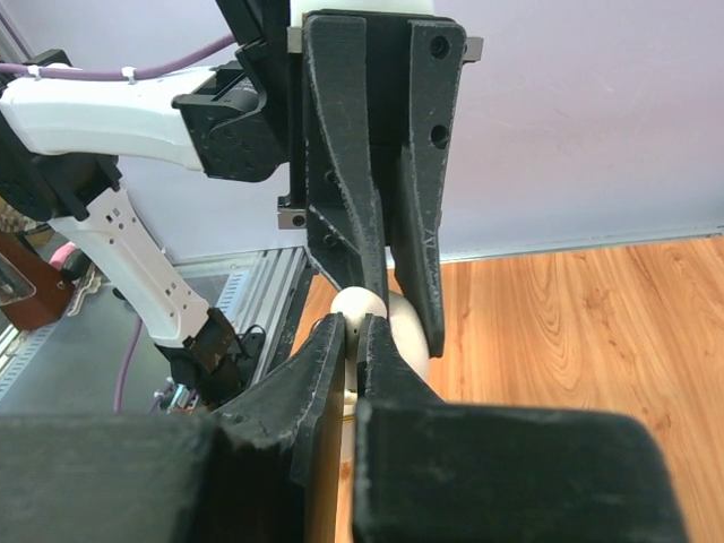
Please report the distance between the lens and point (615, 190).
Maybe 29.0 in.
Is point (339, 252) more remote from the camera than point (178, 295)? (Y/N)
N
Is it the case that point (304, 361) lies farther from the camera than point (463, 260)? (Y/N)
N
